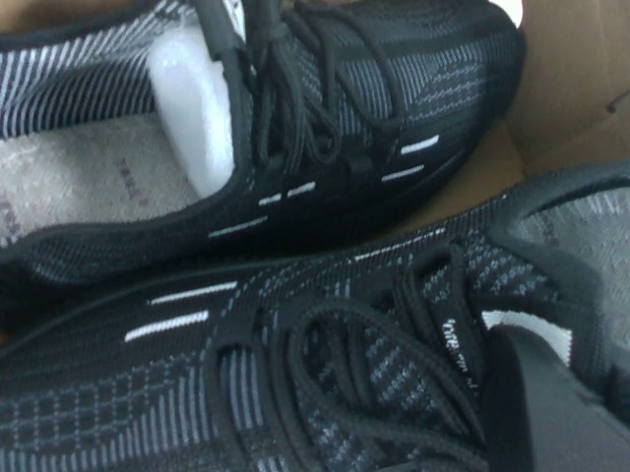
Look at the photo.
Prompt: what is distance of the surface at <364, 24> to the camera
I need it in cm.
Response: Approx. 22.6 centimeters

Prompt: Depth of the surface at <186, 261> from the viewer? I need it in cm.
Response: Approx. 20.1 centimeters

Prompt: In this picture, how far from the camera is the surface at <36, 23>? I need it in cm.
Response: Approx. 20.5 centimeters

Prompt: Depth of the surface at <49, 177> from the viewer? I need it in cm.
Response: Approx. 22.7 centimeters

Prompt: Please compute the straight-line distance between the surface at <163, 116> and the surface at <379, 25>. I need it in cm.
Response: Approx. 9.1 centimeters

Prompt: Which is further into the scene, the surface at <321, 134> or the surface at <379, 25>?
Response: The surface at <379, 25>

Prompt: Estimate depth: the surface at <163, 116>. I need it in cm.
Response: Approx. 23.4 centimeters

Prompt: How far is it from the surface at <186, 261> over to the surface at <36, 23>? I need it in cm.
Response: Approx. 9.6 centimeters

